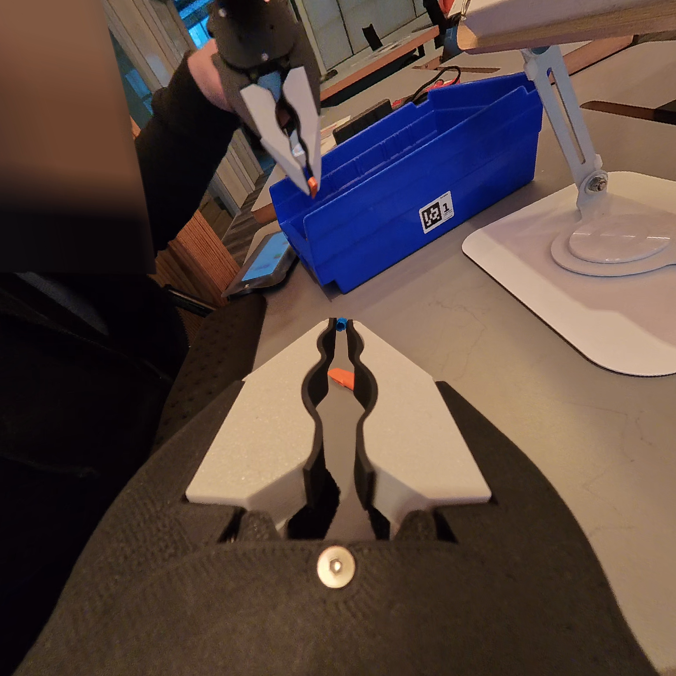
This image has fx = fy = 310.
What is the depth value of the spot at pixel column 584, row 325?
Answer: Approx. 21.4 cm.
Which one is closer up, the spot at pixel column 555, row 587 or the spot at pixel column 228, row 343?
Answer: The spot at pixel column 555, row 587.
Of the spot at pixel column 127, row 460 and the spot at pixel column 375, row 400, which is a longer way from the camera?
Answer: The spot at pixel column 127, row 460.
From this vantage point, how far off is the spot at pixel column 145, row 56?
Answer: Approx. 367.4 cm.
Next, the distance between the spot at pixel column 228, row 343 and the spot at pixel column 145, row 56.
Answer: Approx. 497.8 cm.
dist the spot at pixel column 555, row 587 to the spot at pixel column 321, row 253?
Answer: Approx. 30.8 cm.
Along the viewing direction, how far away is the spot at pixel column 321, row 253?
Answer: Approx. 32.5 cm.
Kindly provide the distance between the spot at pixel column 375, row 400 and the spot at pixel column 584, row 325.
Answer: Approx. 20.4 cm.
